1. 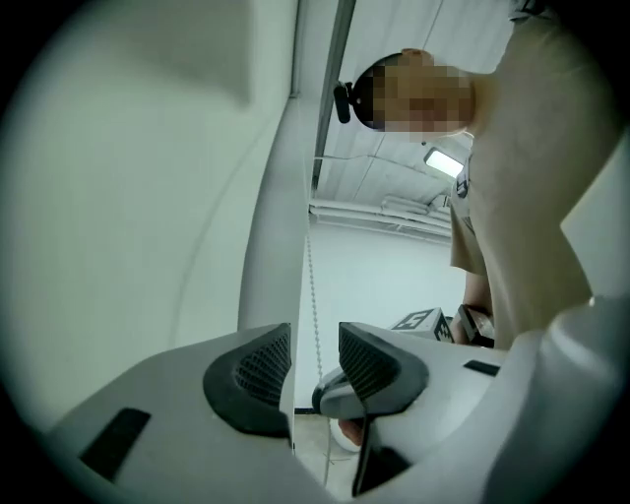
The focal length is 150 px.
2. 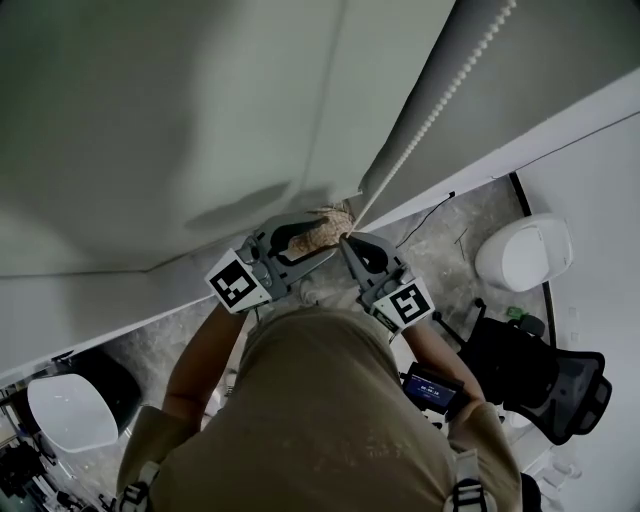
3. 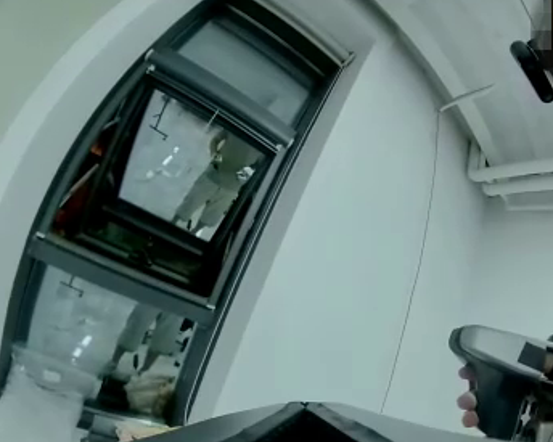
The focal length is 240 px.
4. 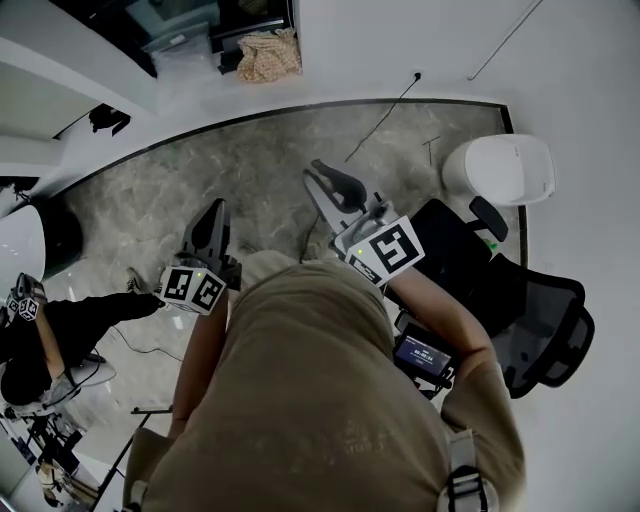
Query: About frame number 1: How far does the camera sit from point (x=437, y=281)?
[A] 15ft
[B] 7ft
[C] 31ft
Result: [B]
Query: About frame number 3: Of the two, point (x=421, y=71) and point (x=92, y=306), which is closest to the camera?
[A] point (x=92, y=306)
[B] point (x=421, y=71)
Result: [A]
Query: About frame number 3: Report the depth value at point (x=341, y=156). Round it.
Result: 3ft
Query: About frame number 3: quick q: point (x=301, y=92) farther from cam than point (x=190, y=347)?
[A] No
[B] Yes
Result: [B]
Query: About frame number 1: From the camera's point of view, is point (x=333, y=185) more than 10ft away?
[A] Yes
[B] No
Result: [B]
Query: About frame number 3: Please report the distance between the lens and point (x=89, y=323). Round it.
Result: 3ft
